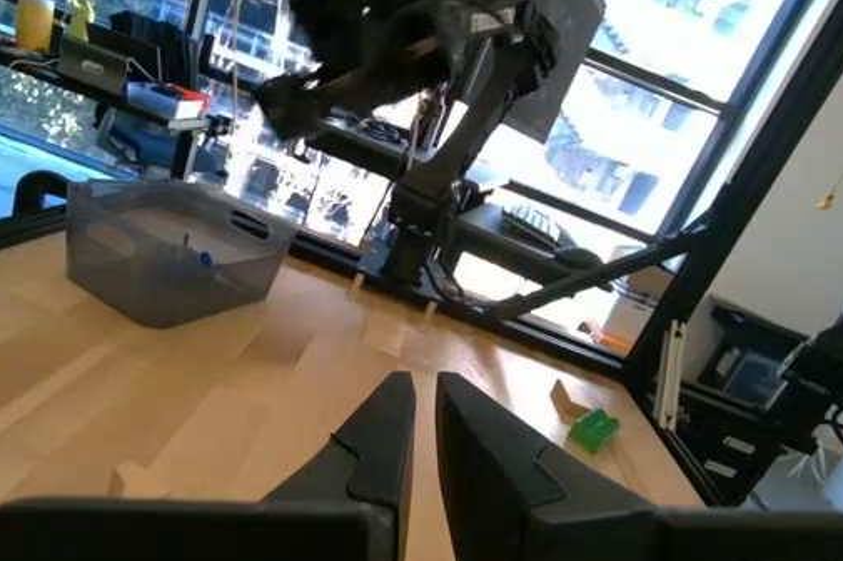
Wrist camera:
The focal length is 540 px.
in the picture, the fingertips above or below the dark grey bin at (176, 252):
below
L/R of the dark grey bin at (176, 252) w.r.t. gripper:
left
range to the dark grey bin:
18.0 inches
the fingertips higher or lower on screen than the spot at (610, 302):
lower
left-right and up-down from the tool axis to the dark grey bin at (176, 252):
left: 7.1 inches / down: 2.4 inches
